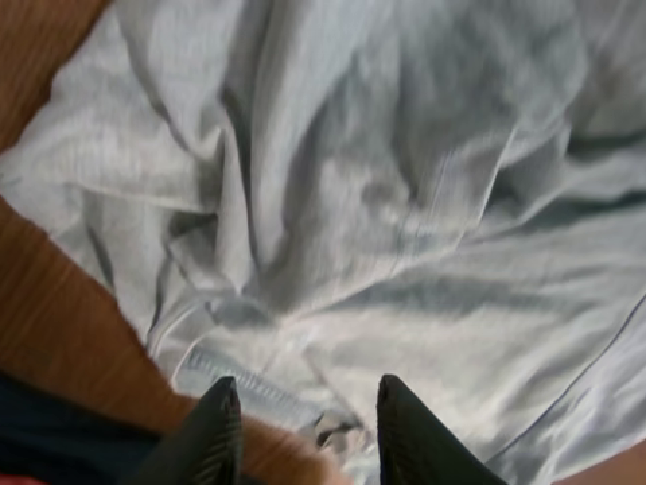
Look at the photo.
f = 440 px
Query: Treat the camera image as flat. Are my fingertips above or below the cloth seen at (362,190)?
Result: below
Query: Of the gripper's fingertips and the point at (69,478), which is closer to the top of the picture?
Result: the gripper's fingertips
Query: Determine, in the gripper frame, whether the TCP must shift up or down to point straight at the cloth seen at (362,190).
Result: up
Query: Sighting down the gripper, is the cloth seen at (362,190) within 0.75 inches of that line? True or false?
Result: false
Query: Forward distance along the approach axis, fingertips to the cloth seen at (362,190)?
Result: about 6.6 centimetres
